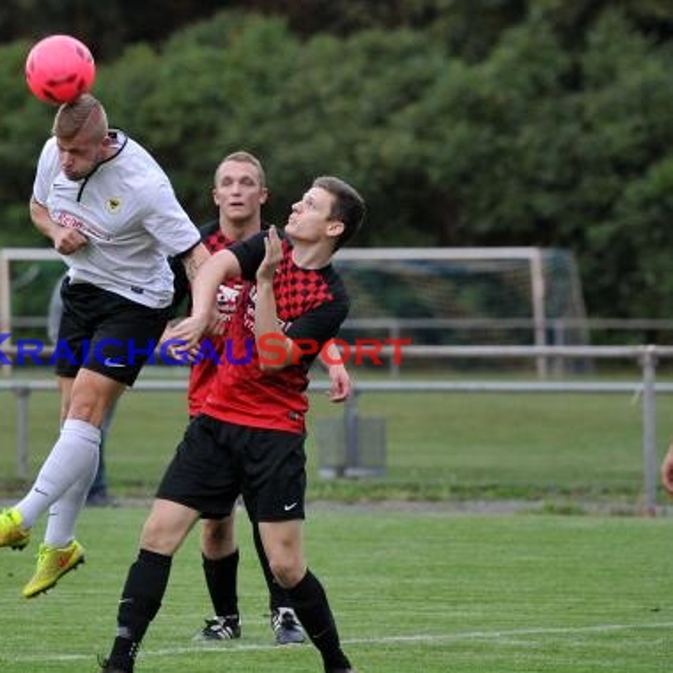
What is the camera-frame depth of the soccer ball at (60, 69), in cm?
1753.1
